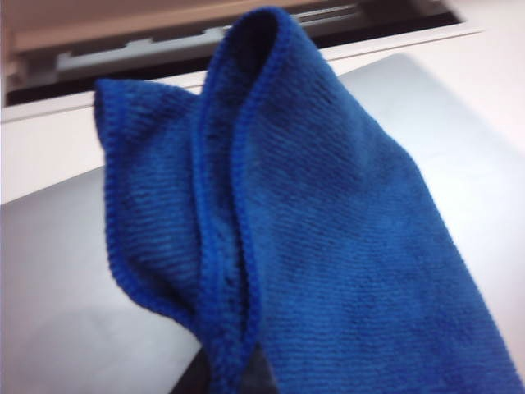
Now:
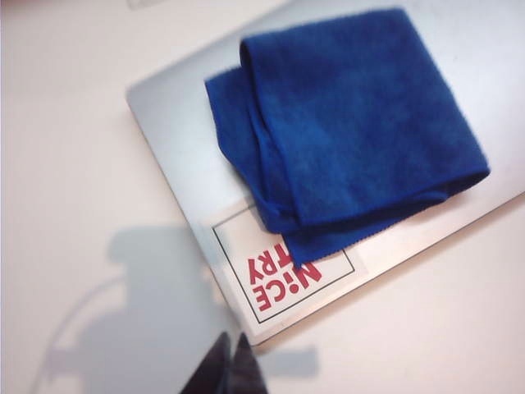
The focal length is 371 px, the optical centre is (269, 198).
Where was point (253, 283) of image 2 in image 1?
out of view
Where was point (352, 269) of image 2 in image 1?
out of view
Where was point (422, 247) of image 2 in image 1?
out of view
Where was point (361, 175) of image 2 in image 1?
out of view
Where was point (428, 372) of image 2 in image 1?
out of view
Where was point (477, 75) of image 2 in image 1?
[466, 243]
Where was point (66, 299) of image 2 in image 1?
out of view
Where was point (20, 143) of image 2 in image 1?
out of view
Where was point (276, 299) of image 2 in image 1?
out of view
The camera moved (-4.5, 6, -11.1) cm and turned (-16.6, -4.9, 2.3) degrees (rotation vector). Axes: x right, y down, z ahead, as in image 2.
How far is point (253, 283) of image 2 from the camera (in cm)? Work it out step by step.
Match in image 1: out of view, so can't triangulate
Estimated depth ≈ 26.5 cm
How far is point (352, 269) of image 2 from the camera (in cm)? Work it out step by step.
Match in image 1: out of view, so can't triangulate
Estimated depth ≈ 26.2 cm
